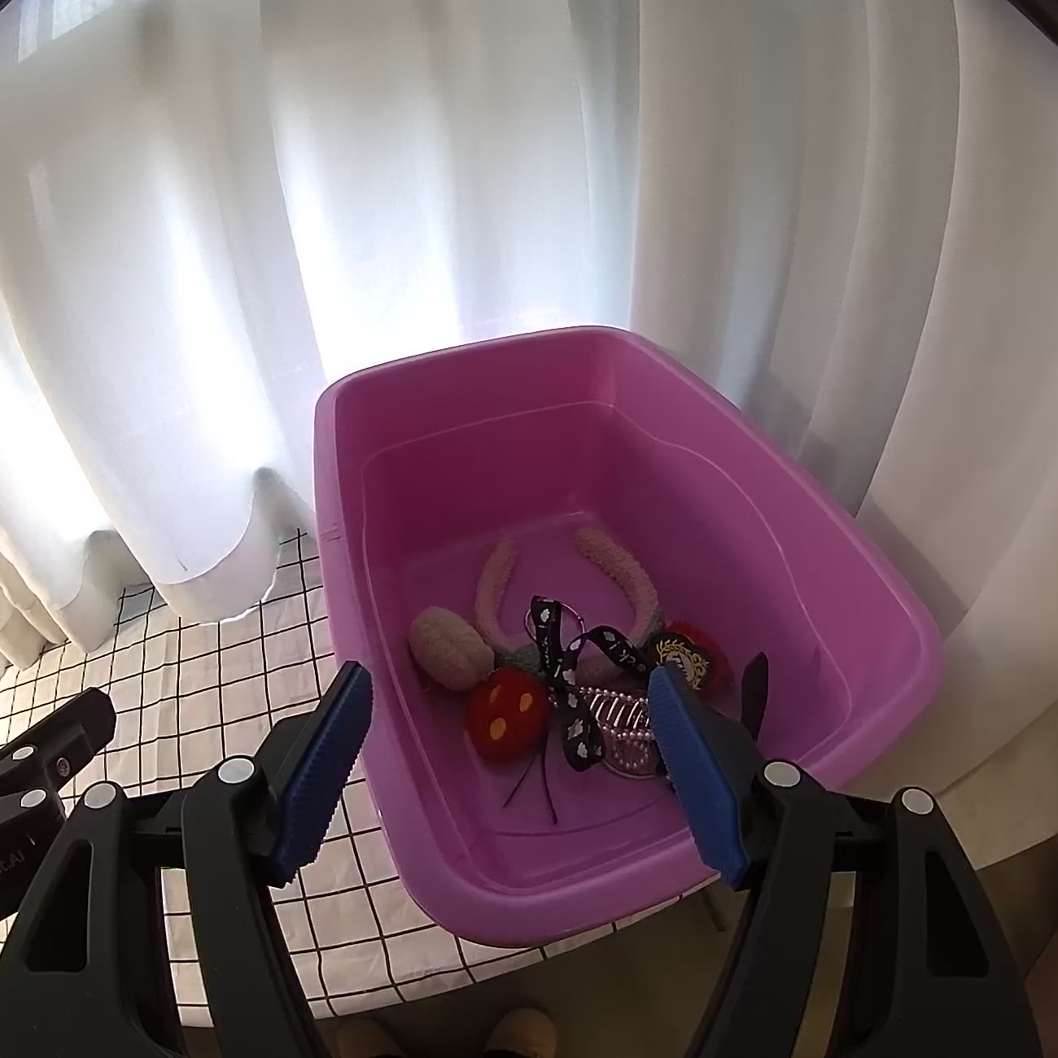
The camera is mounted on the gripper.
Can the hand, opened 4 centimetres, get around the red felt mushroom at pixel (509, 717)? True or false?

False.

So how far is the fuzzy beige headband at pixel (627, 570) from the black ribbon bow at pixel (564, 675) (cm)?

13.4 centimetres.

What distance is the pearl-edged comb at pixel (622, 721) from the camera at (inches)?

12.4 inches.

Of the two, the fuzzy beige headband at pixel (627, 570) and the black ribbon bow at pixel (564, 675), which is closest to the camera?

The black ribbon bow.

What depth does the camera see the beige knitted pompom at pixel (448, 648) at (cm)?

33.7 centimetres.

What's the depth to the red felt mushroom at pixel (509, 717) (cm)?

32.7 centimetres.

